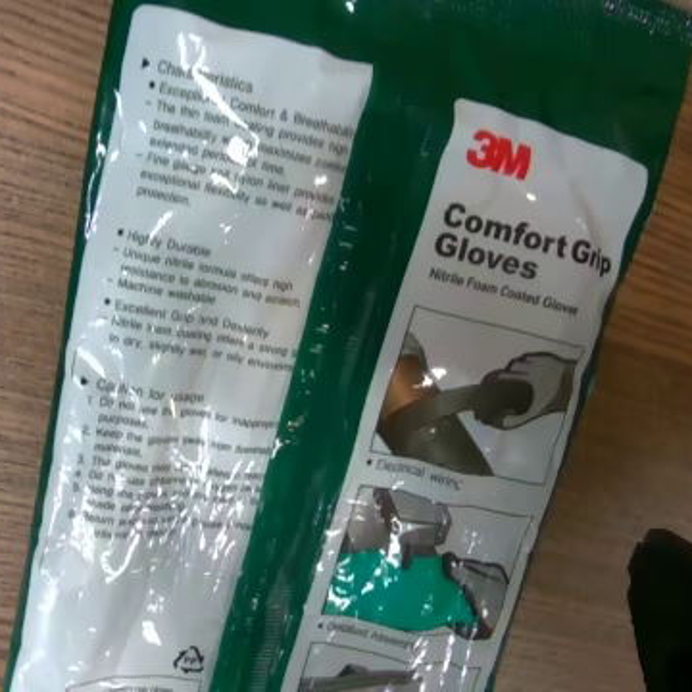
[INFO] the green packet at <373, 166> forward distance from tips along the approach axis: 2.8 in
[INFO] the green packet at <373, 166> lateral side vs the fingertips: Right
